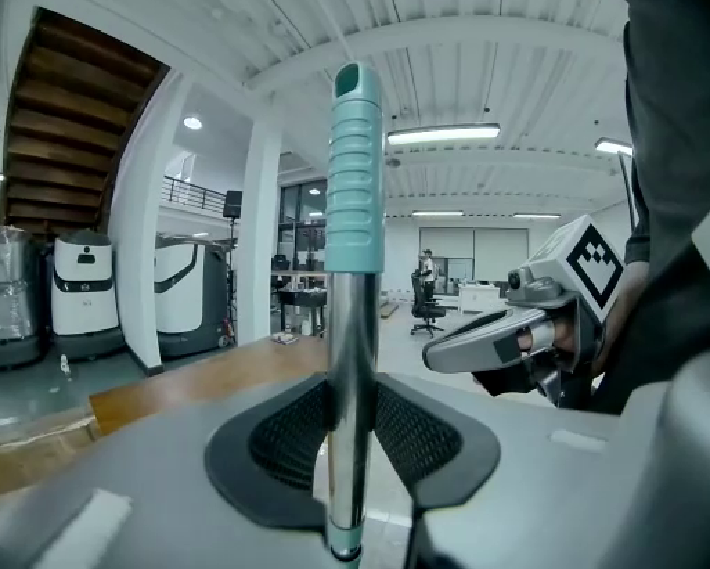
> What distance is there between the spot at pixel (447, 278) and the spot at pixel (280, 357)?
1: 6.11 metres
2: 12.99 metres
1
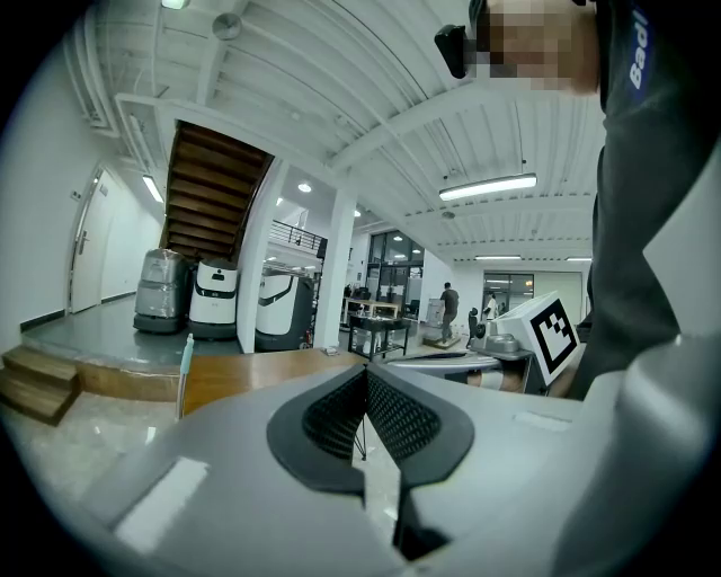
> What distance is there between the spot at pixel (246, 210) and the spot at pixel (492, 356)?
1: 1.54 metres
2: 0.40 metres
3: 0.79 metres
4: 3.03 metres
4
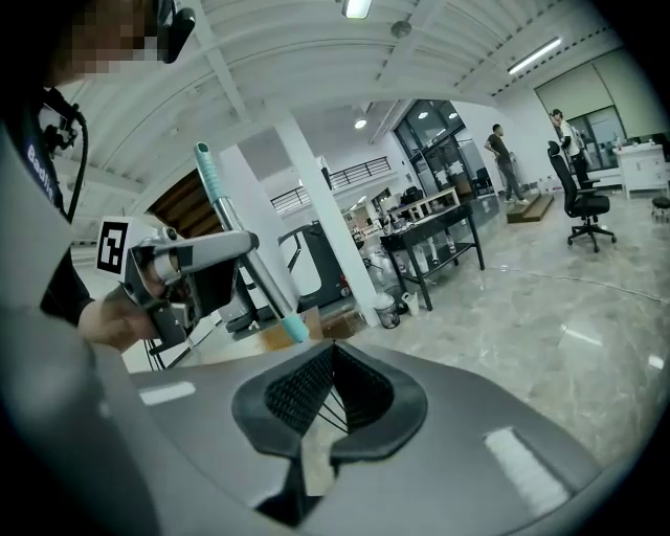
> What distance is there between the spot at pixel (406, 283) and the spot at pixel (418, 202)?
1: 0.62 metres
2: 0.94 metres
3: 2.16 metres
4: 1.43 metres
4
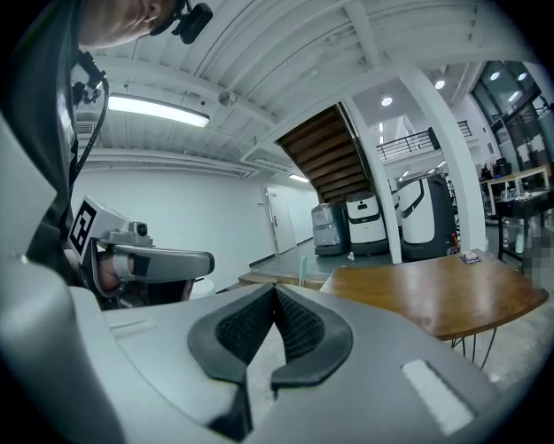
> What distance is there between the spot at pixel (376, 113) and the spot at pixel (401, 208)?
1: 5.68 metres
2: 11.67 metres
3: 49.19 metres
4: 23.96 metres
1
